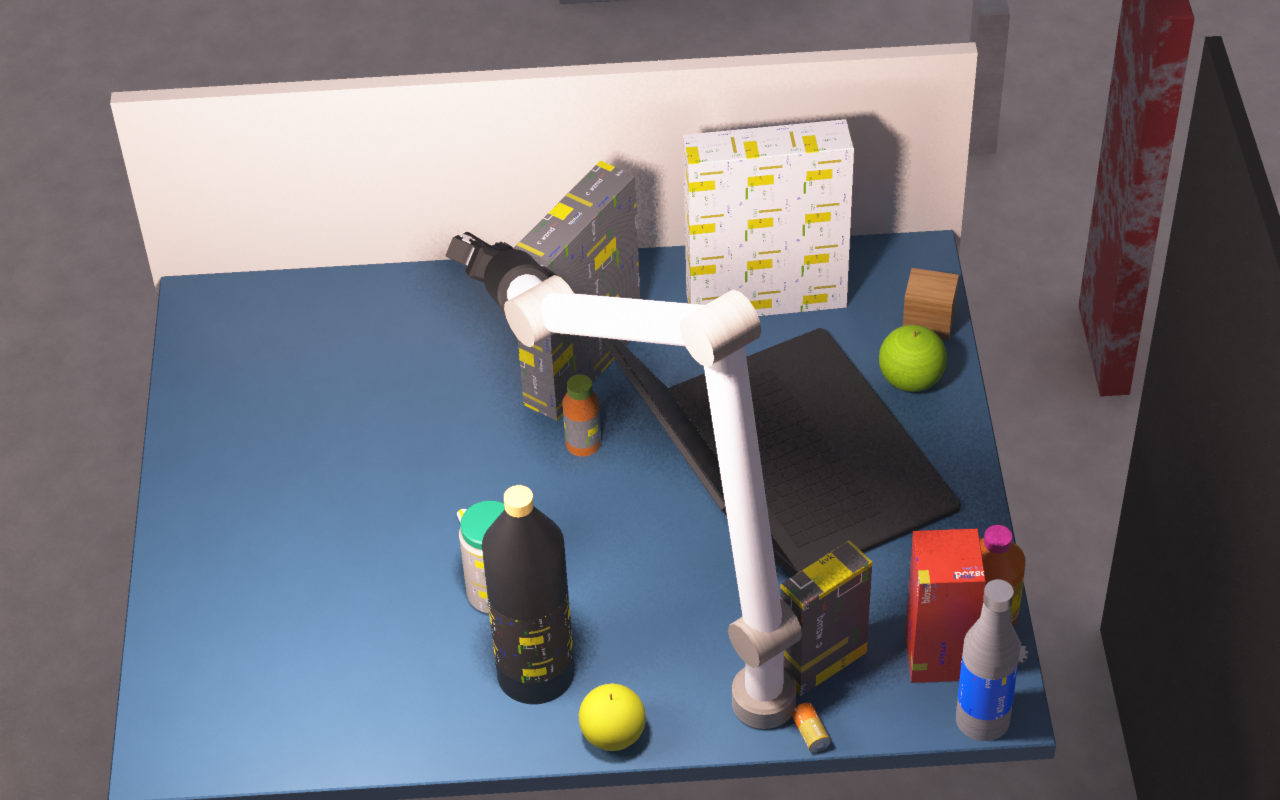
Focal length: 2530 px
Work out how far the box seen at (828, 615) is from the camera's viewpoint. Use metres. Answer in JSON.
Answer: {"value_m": 2.75}
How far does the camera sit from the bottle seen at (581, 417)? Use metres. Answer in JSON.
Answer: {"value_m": 3.02}
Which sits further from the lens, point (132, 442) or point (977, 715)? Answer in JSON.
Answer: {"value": "point (132, 442)"}
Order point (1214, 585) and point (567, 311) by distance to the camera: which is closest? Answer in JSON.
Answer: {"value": "point (567, 311)"}
